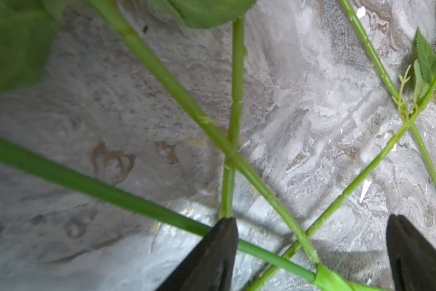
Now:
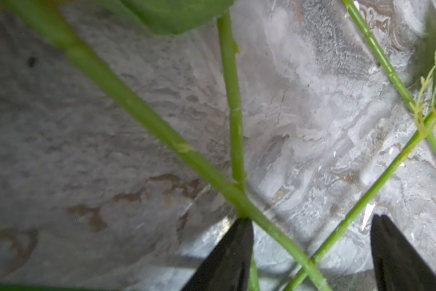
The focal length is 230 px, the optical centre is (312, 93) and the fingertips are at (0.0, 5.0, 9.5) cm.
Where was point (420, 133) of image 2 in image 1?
[406, 125]
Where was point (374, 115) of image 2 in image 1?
[373, 103]
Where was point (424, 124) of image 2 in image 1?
[409, 118]
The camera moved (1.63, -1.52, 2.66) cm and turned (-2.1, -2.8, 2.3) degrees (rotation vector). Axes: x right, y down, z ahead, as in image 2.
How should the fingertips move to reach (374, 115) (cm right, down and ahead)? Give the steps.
In image 1: (373, 103)
Lens distortion: small
Corrected for the turn = (373, 103) rotated by (2.1, 2.8, -2.3) degrees = (385, 92)
Disparity in y = 92 − 115 = -23 px
Pixels from centre = 92 − 93 = -1 px
Depth = (focal length × move down − pixels from centre × move ahead) / disparity = (230 × (-1.52) − (-1) × 2.66) / (-23) = (-349.6 − (-2.66)) / (-23) = -346.94 / (-23) = 15.1 cm
Right of the camera = (x − centre x) × depth / focal length = (374 − 312) × 15.1 / 230 = 4.1 cm
Down from the camera = (y − centre y) × depth / focal length = (115 − 93) × 15.1 / 230 = 1.4 cm
Offset = (right, down, depth) − fingertips = (4.1, 1.4, 15.1) − (0.0, 5.0, 9.5) = (4.1, -3.6, 5.6) cm
Between the fingers? no
